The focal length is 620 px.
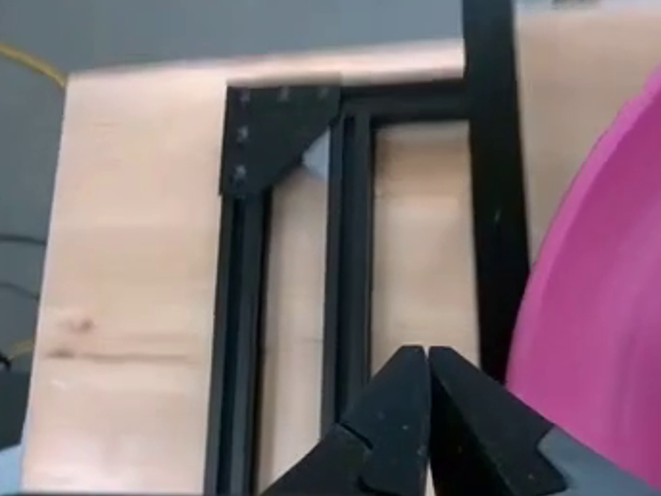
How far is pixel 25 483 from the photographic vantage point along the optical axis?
1.106ft

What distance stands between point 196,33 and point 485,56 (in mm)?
1444

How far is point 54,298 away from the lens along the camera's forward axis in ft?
1.18

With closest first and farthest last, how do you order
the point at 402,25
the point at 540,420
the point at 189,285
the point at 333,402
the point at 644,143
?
the point at 540,420 < the point at 644,143 < the point at 333,402 < the point at 189,285 < the point at 402,25

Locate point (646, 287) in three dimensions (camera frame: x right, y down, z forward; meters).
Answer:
(0.066, 0.008, 0.124)

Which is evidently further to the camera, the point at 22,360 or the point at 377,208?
the point at 22,360

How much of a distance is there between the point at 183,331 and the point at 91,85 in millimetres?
164

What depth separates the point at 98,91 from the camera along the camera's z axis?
0.39m

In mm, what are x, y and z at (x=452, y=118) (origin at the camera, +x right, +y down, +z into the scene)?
(64, -67, 320)

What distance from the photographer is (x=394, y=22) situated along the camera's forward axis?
1333 mm

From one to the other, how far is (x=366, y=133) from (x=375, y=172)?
2.1cm

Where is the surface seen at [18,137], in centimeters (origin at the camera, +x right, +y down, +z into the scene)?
(-74.2, -26.3, 154.5)

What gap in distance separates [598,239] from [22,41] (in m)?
1.76

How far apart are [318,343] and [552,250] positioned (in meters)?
0.21

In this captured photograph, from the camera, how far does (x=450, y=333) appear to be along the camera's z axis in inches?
11.84

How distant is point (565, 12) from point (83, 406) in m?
0.30

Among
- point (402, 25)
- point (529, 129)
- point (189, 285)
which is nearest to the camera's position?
point (529, 129)

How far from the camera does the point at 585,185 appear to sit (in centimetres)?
11.7

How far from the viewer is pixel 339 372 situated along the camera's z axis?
0.999 ft

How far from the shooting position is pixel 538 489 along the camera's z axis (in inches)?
2.28

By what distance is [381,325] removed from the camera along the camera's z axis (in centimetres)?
31.0

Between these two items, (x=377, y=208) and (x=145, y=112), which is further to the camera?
(x=145, y=112)

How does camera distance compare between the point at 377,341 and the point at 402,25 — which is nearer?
the point at 377,341
